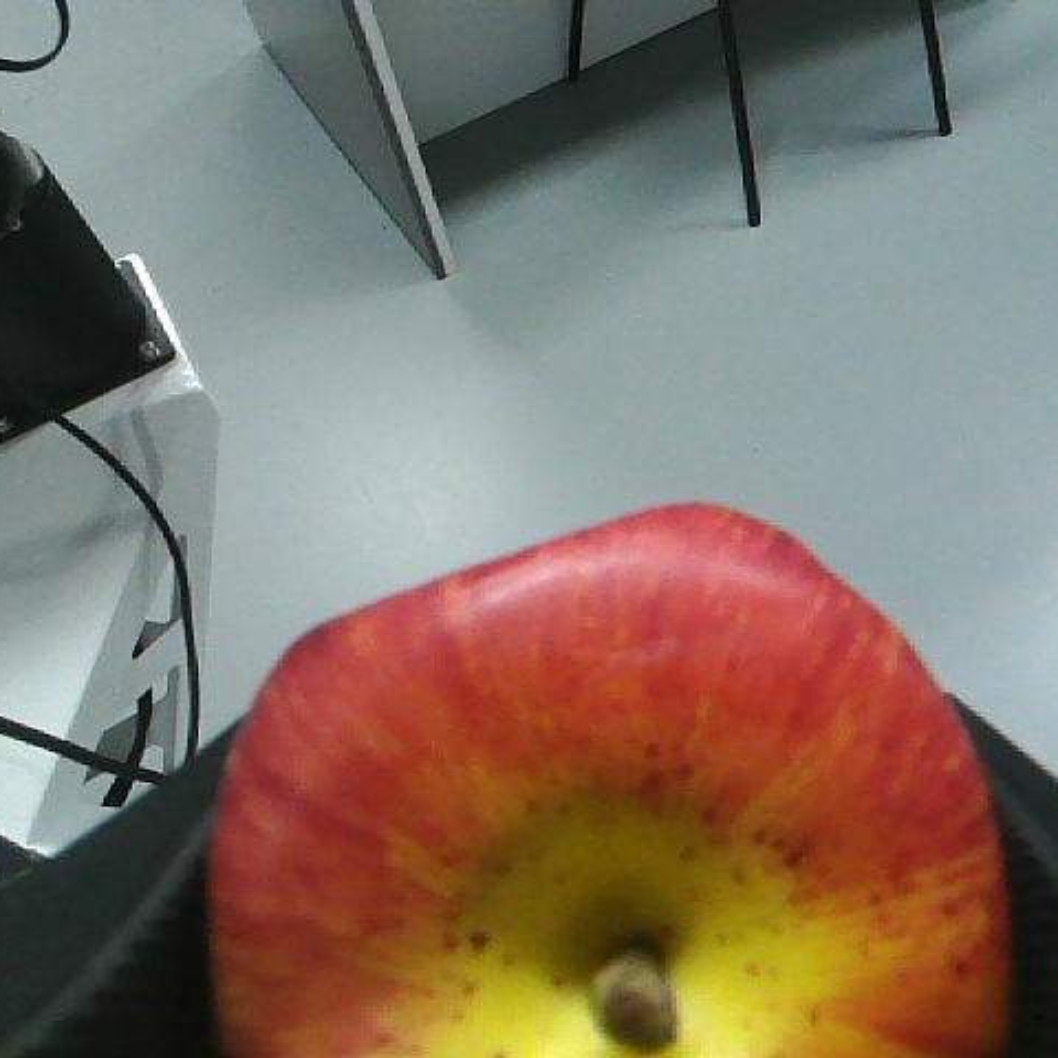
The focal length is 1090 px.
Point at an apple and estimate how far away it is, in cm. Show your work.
Pixel: (613, 730)
Endpoints: (225, 781), (984, 781)
Apparent size = 984 - 225 = 759 px
True size ~ 6.3 cm
Depth = focal length * true size / apparent size = 1090 * 6.3 / 759 = 9.0 cm
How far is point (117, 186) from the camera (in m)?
1.889
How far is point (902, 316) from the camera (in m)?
1.510
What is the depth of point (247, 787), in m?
0.087
